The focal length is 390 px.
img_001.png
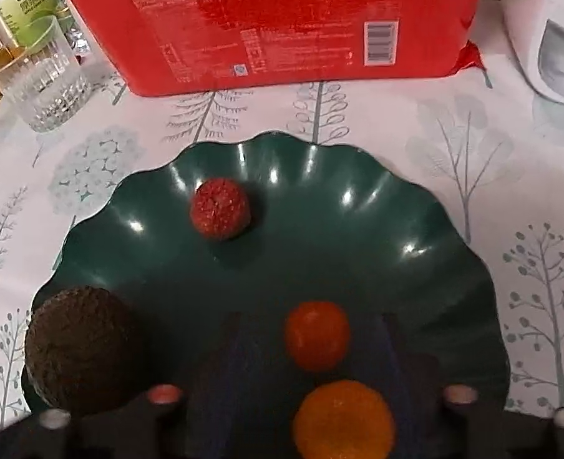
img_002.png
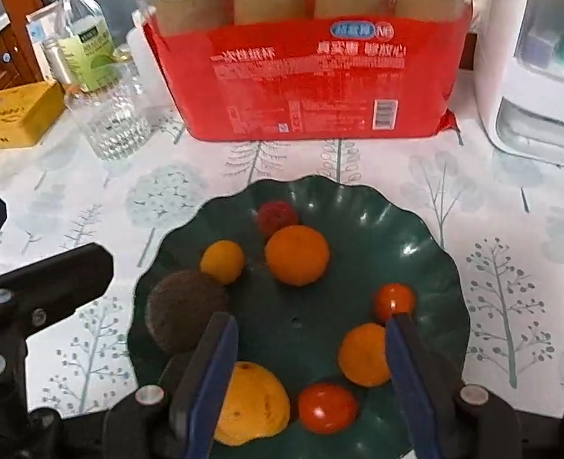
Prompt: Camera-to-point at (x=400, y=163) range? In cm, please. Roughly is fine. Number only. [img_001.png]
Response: 22

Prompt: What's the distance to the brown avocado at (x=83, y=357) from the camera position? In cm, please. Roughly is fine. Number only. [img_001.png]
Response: 13

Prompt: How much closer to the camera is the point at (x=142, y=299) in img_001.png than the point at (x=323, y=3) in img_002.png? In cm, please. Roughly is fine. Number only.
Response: 6

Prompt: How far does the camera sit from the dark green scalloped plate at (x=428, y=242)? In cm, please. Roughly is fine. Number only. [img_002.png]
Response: 28

